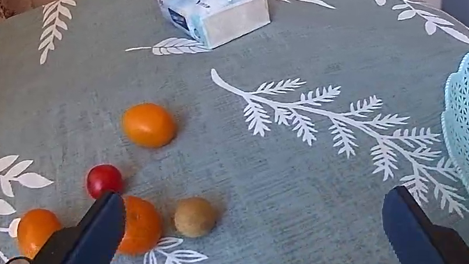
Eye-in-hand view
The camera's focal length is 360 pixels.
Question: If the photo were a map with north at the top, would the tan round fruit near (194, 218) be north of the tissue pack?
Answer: no

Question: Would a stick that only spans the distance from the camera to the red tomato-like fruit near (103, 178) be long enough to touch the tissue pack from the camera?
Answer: no

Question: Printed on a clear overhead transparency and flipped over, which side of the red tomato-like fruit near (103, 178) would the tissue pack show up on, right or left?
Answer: left

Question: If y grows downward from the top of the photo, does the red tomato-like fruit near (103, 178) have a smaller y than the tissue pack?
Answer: no

